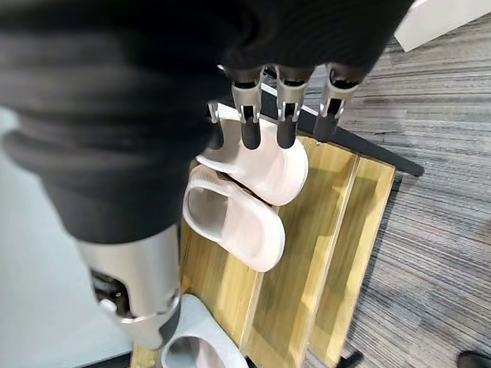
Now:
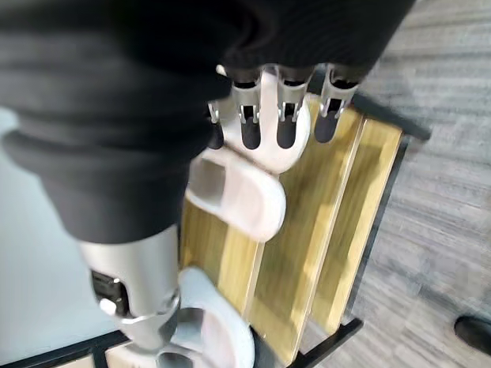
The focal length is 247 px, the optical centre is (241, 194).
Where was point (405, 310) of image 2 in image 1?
[406, 344]
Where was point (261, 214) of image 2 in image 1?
[260, 244]
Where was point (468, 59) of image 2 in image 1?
[456, 101]
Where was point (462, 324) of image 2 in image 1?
[465, 359]
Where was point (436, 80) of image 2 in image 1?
[427, 120]
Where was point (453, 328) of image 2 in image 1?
[455, 363]
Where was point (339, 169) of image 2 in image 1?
[337, 201]
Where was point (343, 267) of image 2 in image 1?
[342, 297]
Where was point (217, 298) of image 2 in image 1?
[213, 328]
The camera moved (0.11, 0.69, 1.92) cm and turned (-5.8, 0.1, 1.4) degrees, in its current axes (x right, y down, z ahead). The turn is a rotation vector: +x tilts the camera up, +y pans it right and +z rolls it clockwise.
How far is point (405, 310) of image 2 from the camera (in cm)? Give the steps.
Match in image 1: (406, 344)
Lens distortion: small
Without the rotation = (406, 344) rotated by (5.8, -0.1, -1.4) degrees = (400, 308)
Shift in x = 400 - 405 = -5 px, too small to triangulate
Depth ≈ 57.0 cm
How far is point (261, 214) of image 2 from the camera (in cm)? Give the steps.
Match in image 1: (260, 244)
Lens distortion: small
Without the rotation = (260, 244) rotated by (5.8, -0.1, -1.4) degrees = (260, 218)
Shift in y = 218 - 214 = 4 px, too small to triangulate
Depth ≈ 27.6 cm
